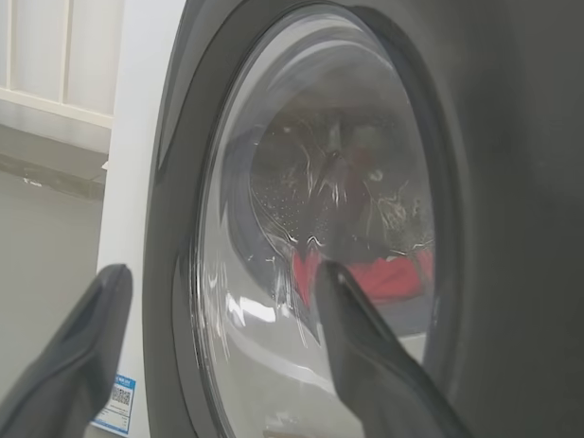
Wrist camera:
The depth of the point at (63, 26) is 49 in.
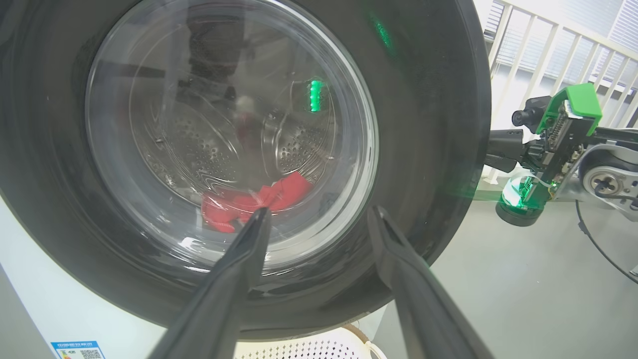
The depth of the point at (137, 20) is 9 in.
